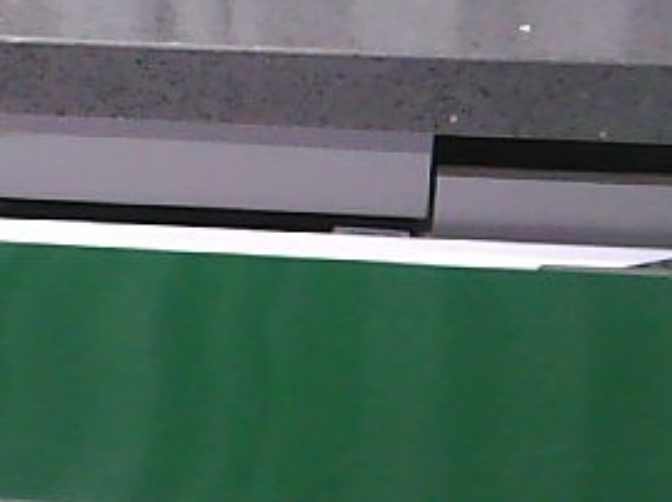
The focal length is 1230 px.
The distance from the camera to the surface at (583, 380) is 0.372 m.
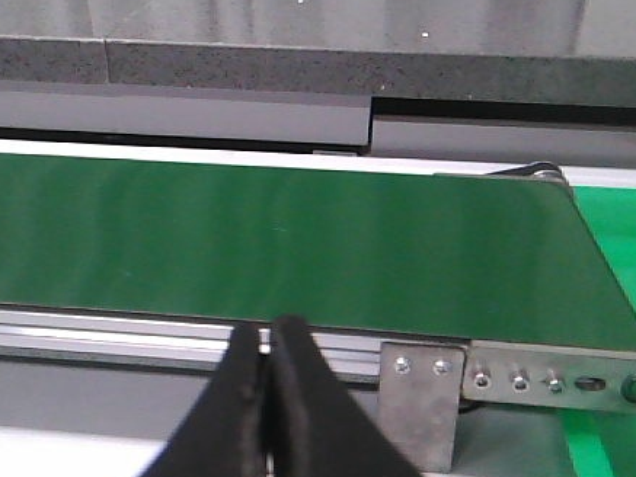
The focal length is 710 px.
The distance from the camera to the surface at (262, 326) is 0.297 m.
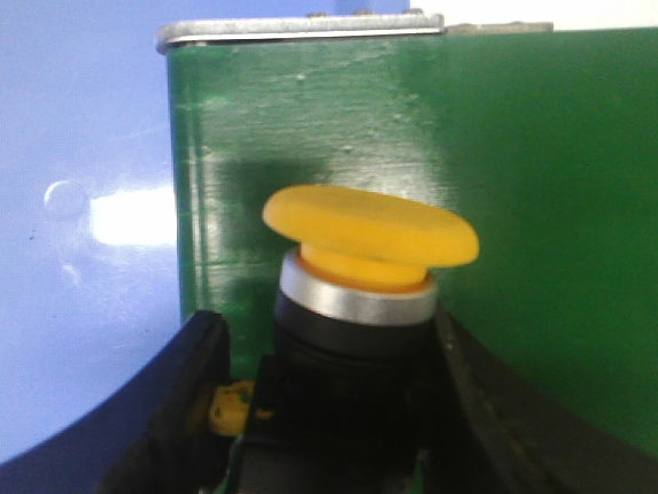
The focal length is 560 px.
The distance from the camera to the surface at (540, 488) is 0.069 m.
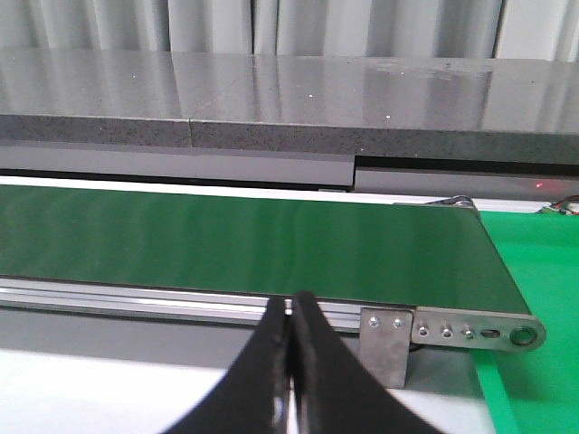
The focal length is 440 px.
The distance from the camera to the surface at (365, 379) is 0.075 m.
